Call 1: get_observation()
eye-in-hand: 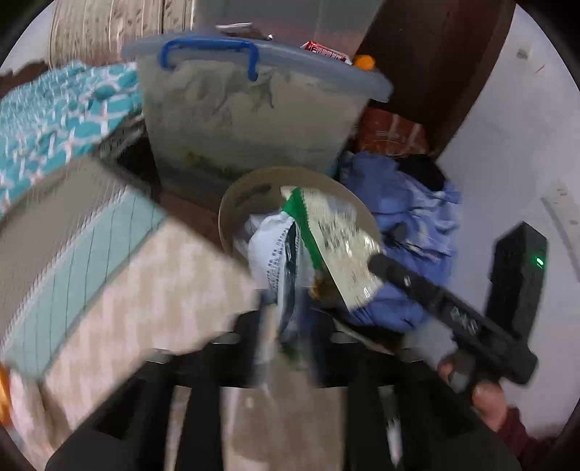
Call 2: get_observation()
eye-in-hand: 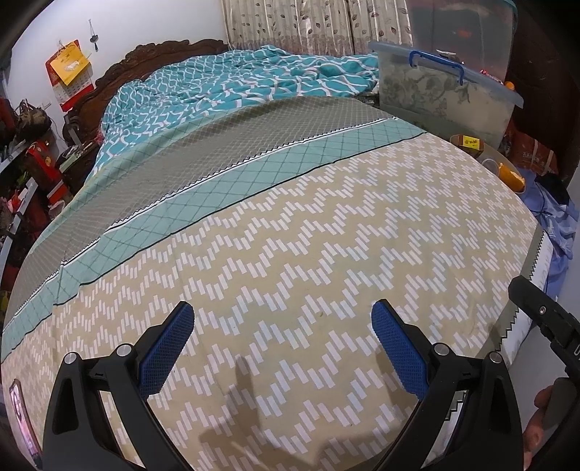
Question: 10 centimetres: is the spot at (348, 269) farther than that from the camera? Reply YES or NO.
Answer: YES.

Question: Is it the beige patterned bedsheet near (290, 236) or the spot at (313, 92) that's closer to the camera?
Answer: The beige patterned bedsheet near (290, 236).

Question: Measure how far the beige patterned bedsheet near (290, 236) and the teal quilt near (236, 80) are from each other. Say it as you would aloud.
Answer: One hundred three centimetres.

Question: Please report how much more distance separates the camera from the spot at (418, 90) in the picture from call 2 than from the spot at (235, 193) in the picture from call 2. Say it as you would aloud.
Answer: Fifteen centimetres.

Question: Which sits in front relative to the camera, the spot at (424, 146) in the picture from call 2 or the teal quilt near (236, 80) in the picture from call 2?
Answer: The spot at (424, 146) in the picture from call 2.

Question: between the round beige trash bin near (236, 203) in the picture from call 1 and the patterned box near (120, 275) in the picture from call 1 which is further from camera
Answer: The round beige trash bin.

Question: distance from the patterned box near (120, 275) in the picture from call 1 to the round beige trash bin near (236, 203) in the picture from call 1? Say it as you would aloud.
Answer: Eighteen centimetres.

